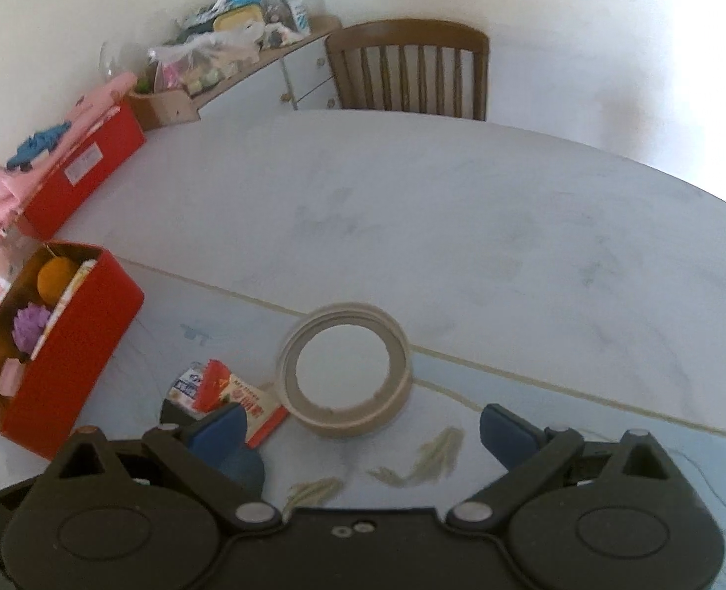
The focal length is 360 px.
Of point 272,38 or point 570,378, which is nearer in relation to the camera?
point 570,378

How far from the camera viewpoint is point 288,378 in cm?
19.5

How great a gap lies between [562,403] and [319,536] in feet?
0.570

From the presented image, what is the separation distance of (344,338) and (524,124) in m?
1.000

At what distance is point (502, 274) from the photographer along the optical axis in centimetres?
23.7

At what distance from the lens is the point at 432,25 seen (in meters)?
0.735

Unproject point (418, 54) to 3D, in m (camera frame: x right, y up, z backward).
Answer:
(0.148, 0.654, -0.835)

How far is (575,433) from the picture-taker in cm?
7.9

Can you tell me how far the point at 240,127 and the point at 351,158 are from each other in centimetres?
24.2

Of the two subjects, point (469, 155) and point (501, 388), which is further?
point (469, 155)

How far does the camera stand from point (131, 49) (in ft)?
1.900

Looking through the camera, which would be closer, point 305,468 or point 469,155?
point 305,468

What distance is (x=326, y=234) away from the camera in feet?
0.959

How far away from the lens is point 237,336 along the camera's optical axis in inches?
9.64

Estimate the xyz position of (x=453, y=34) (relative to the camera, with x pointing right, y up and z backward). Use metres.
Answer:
(0.220, 0.647, -0.721)

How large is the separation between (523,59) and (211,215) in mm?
897

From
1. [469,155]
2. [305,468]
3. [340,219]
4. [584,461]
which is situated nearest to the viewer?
[584,461]

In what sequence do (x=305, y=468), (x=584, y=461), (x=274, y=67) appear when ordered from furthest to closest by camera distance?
1. (x=274, y=67)
2. (x=305, y=468)
3. (x=584, y=461)

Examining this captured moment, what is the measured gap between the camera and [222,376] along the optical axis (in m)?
0.200

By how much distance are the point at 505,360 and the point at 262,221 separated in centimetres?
23.7

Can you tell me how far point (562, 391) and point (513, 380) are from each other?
3.0 cm

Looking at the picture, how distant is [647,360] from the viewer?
0.579ft

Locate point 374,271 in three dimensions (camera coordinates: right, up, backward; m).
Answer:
(0.008, 0.017, -0.259)
